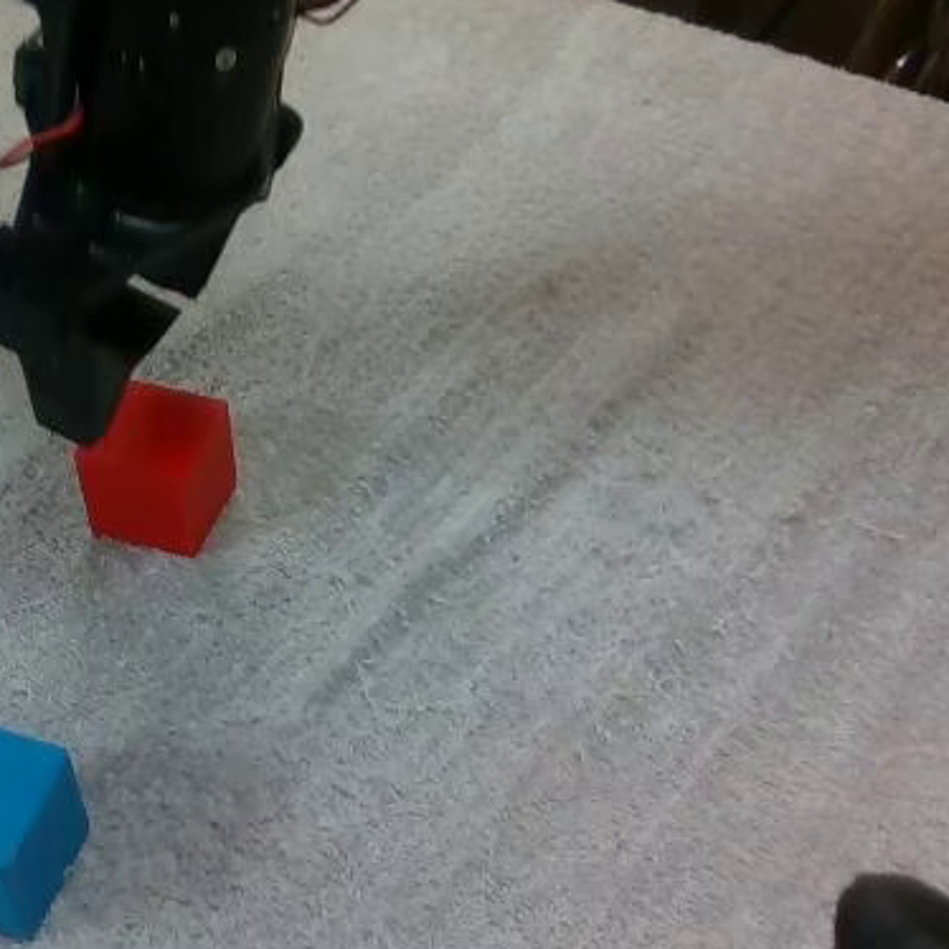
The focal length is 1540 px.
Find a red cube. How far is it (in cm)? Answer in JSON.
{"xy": [161, 478], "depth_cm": 49.4}
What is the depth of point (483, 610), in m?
0.498
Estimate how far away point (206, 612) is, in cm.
50.6
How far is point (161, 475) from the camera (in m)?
0.493
